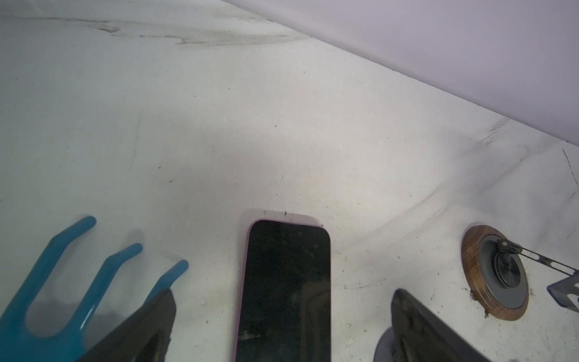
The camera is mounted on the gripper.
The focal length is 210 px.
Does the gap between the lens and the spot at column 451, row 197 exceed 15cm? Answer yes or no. yes
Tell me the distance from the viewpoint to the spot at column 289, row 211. 19.3cm
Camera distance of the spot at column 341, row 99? 25.8cm
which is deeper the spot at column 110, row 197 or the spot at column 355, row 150 the spot at column 355, row 150
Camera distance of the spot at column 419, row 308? 8.2cm
